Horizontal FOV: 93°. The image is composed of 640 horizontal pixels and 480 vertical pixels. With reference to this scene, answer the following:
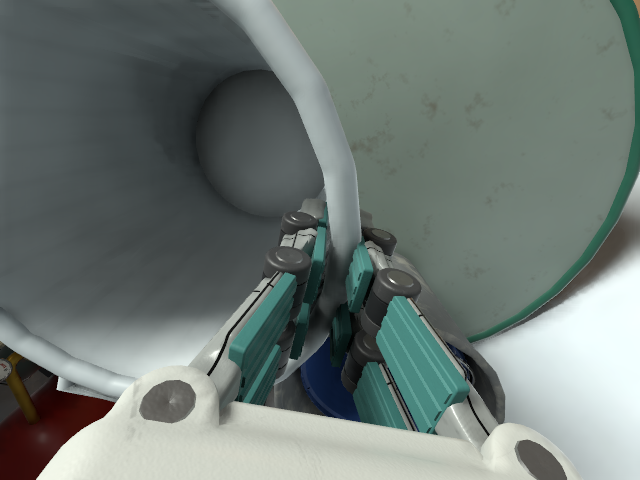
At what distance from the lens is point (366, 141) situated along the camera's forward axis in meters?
0.62

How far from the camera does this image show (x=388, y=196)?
0.66m

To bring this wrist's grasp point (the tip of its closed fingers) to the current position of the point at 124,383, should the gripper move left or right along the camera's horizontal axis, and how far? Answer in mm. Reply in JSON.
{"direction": "left", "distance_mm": 116}

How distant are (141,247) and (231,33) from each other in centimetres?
17.7

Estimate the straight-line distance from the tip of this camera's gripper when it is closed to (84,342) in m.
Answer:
0.16

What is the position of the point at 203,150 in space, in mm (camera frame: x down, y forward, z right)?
(-105, 354, -137)

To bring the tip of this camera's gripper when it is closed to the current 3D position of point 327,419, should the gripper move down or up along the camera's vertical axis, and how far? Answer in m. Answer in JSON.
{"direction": "down", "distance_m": 0.021}

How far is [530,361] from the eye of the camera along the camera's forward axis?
65.9cm

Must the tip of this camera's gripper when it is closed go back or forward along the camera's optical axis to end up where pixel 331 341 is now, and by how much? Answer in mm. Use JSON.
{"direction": "back", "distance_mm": 22}

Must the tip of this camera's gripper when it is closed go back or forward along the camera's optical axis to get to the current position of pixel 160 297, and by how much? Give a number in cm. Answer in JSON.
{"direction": "forward", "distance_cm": 8.3}

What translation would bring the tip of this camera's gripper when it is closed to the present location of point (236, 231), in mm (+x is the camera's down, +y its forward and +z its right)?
(-20, 189, -97)

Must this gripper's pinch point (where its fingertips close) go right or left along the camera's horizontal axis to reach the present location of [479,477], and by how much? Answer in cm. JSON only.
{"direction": "right", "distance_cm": 2.0}

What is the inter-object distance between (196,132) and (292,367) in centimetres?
30.2

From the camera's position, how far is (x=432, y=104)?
1.888ft

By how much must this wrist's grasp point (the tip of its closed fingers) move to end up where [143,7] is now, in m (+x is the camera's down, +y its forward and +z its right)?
(-0.131, 0.009, -0.096)

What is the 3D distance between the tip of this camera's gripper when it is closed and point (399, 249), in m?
0.58

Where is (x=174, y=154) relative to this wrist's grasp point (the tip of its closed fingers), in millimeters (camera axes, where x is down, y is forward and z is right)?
(-100, 169, -157)

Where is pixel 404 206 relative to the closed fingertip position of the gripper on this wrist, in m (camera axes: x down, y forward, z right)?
(-0.084, 0.513, 0.181)

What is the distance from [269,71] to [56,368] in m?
0.30

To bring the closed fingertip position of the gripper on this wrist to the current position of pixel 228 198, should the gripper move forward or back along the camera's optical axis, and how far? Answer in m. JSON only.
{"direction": "forward", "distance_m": 0.226}
